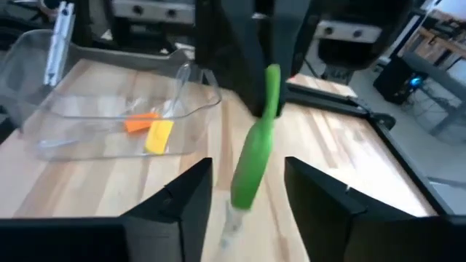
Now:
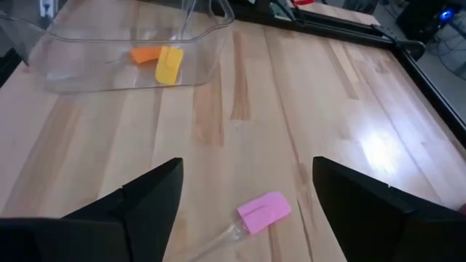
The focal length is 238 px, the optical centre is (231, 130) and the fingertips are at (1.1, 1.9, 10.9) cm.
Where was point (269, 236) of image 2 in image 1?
out of view
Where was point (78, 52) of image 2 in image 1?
[73, 123]
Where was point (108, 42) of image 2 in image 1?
[104, 119]
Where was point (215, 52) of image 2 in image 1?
[203, 124]
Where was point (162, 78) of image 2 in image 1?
[152, 147]
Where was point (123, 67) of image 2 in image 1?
[115, 134]
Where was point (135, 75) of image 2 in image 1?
[126, 142]
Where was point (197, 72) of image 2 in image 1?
[185, 143]
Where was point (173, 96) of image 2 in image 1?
[161, 164]
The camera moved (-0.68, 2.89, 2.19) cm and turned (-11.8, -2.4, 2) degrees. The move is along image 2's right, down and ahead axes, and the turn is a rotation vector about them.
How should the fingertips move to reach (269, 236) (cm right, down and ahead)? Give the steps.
In image 1: out of view, so can't triangulate
Depth: about 25.3 cm
Right of the camera = (x - centre x) * depth / focal length = (269 - 231) * 25.3 / 238 = 4.0 cm
Down from the camera = (y - centre y) * depth / focal length = (236 - 130) * 25.3 / 238 = 11.3 cm
From the fingertips = (right, down, depth) - fingertips = (4.0, 11.3, 25.3) - (1.1, 1.9, 10.9) = (2.9, 9.4, 14.4) cm
Between the fingers? no
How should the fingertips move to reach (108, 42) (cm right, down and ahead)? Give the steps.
In image 1: (104, 119)
Lens distortion: small
Corrected for the turn = (104, 119) rotated by (11.8, 2.4, -2) degrees = (112, 74)
Parallax in y = 74 - 42 = 32 px
Pixels from centre = 74 - 130 = -56 px
Depth = (focal length * move down - pixels from centre * move ahead) / parallax = (238 * 2.89 - (-56) * 2.19) / 32 = (687.82 - (-122.64)) / 32 = 810.46 / 32 = 25.3 cm
Right of the camera = (x - centre x) * depth / focal length = (108 - 231) * 25.3 / 238 = -13.1 cm
Down from the camera = (y - centre y) * depth / focal length = (42 - 130) * 25.3 / 238 = -9.4 cm
From the fingertips = (right, down, depth) - fingertips = (-13.1, -9.4, 25.3) - (1.1, 1.9, 10.9) = (-14.2, -11.3, 14.4) cm
Between the fingers? no
